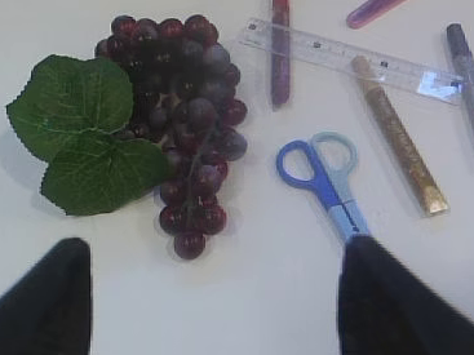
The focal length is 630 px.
**Question:** OK, so which way does the blue scissors need to be slid to line up with the gripper, left or right in this view?
Options: left | right
**Answer:** left

**Question:** hand right of the green leaf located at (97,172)?
Options: No | Yes
**Answer:** Yes

**Question:** Can you tell me whether moving the gripper 16 centimetres forward would bring its fingertips beyond the green leaf?
Options: Yes | No
**Answer:** No

